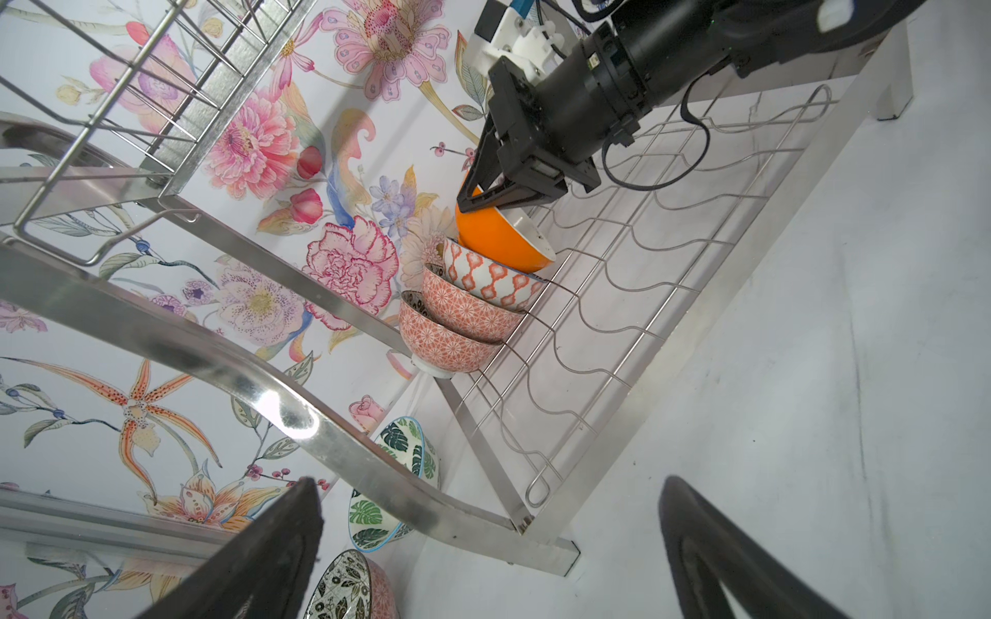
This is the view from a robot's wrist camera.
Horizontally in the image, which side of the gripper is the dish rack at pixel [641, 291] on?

Right.

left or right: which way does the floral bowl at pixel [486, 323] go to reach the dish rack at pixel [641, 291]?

Right.

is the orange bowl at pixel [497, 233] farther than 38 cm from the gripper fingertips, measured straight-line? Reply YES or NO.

NO.

